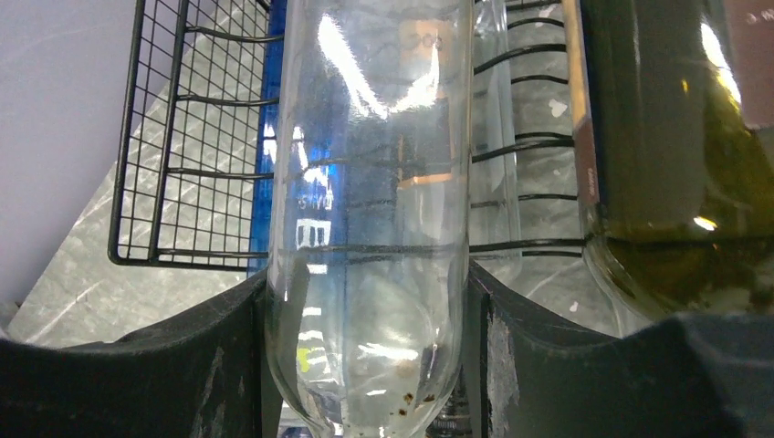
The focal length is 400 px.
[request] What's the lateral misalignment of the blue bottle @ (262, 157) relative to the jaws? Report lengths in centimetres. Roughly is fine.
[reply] 8 to the left
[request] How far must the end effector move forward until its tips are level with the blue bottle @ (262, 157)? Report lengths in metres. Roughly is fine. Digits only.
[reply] 0.10
